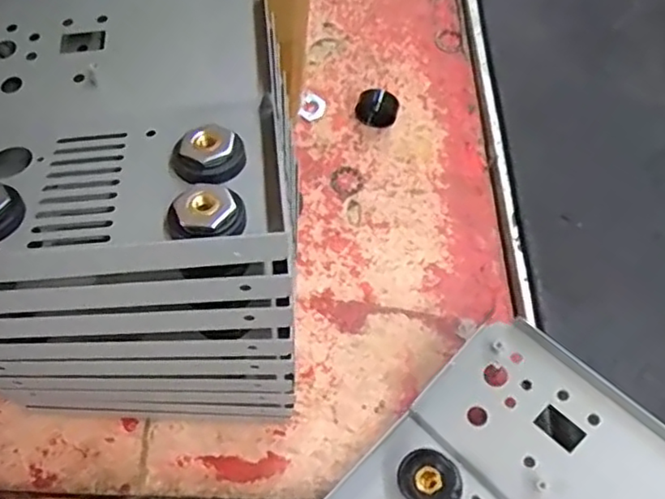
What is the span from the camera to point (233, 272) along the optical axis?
0.230m

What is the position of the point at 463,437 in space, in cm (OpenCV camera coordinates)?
(7.2, 10.5, 36.5)

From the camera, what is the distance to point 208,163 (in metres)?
0.251

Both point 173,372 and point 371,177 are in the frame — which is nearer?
point 173,372

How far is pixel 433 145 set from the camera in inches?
18.53

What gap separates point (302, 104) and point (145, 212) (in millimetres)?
246

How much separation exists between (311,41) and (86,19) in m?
0.233

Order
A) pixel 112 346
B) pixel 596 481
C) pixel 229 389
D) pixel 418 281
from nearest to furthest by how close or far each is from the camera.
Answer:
1. pixel 112 346
2. pixel 229 389
3. pixel 596 481
4. pixel 418 281

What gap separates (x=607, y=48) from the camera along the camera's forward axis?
512mm

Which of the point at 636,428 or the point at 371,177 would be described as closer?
the point at 636,428

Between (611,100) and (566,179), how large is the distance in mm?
87

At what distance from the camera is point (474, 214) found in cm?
44.6

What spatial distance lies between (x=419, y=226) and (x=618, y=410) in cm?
16.1

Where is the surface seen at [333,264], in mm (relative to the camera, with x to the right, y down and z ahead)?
(0, 10, 424)

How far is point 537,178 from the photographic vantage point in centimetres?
44.8

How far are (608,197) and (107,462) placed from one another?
0.368 m

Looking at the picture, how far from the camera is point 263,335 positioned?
0.265 m

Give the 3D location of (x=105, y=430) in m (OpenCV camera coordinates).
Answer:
(-0.139, 0.111, 0.369)

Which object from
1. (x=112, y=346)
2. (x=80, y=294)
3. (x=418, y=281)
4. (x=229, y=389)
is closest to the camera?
(x=80, y=294)

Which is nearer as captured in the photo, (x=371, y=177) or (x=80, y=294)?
(x=80, y=294)

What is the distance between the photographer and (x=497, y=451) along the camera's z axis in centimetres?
35.9

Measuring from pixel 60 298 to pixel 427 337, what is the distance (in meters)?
0.246

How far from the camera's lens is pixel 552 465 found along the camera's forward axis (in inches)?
13.79
